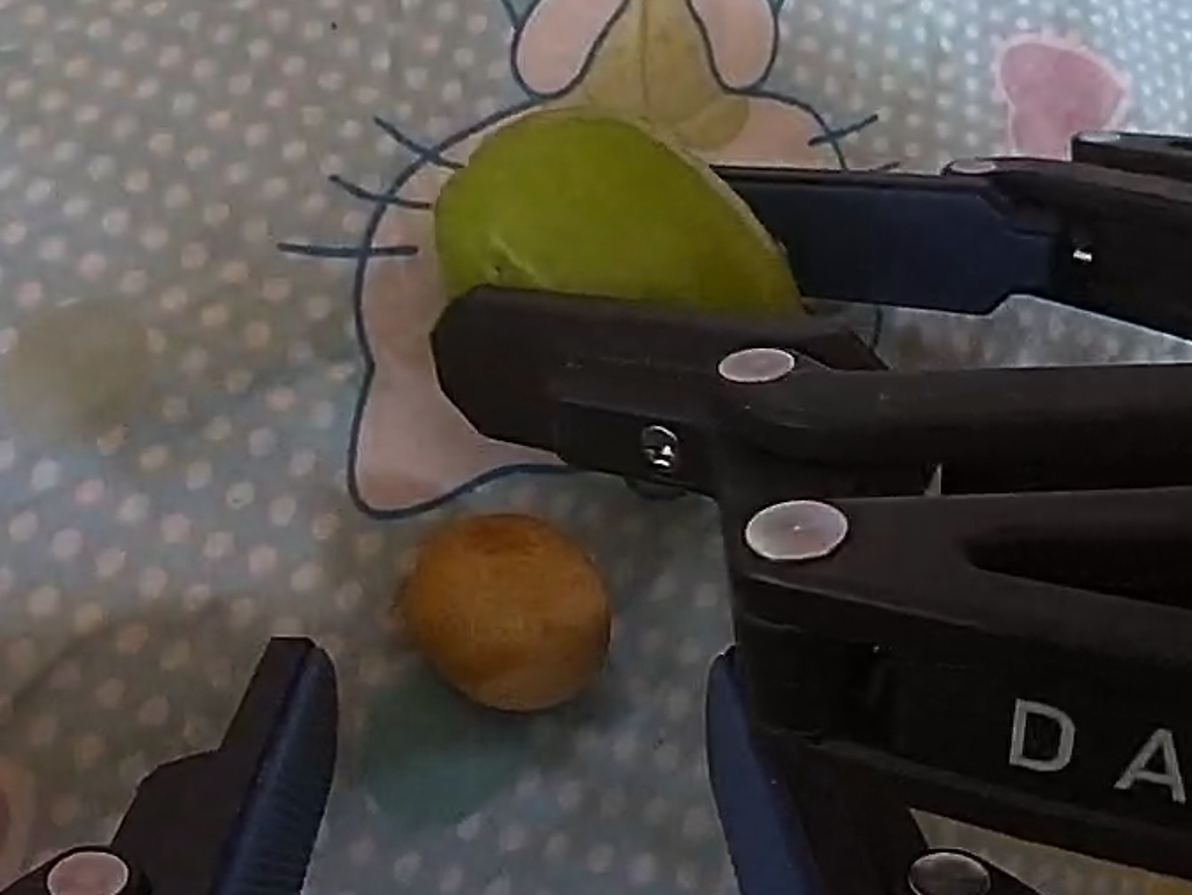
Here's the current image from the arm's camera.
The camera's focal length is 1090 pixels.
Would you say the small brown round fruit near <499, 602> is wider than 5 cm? no
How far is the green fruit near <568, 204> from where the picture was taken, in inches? Depth: 5.2 in.
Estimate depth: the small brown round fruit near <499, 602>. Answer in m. 0.123 m from the camera.
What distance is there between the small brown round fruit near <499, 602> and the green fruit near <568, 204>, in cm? 4.9 cm or so.
